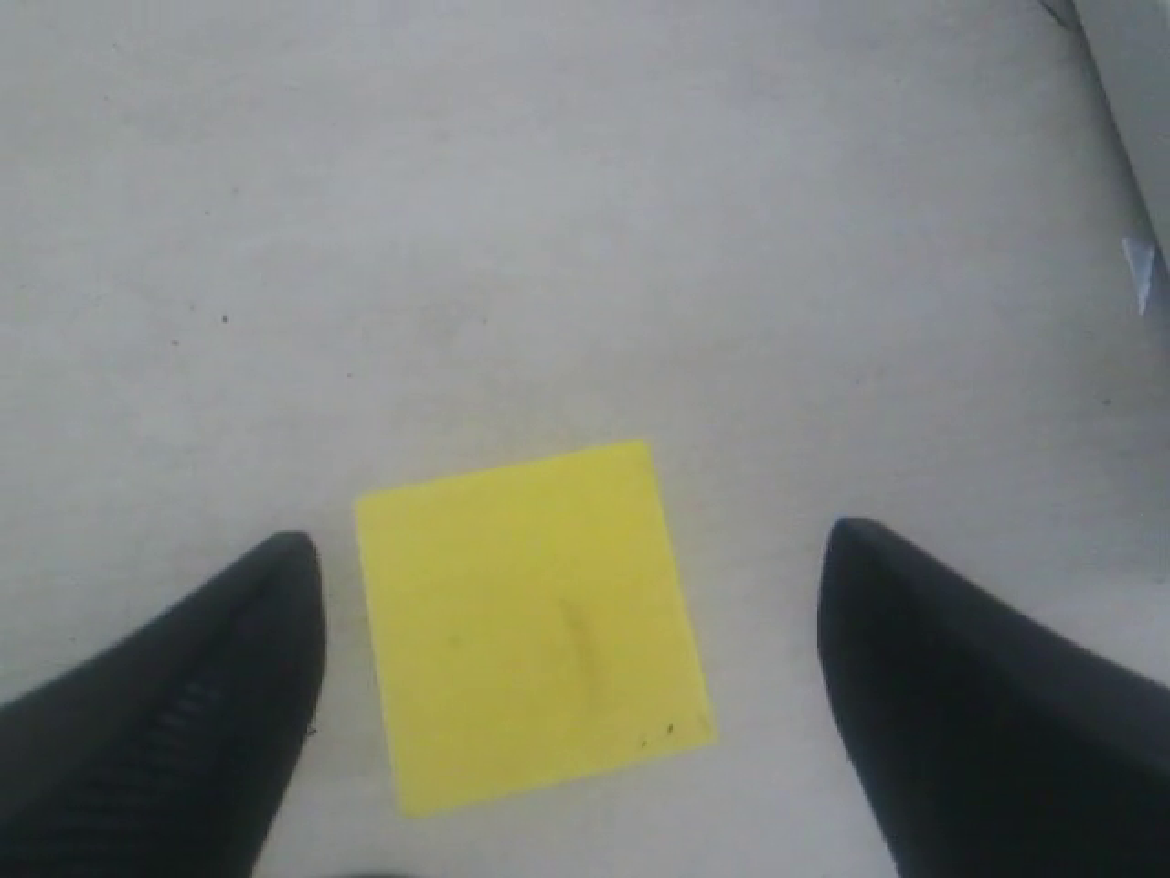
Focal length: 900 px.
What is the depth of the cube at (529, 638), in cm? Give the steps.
Actual size ≈ 5.8 cm
Edge pixels: (493, 468), (560, 781)
Apparent size = √((560 - 493)² + (781 - 468)²) = 320 px
Distance = focal length × actual size / apparent size = 900 × 5.8 / 320 = 16.3 cm
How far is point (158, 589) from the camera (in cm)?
22.3
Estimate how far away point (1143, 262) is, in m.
0.265
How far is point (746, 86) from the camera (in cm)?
27.4
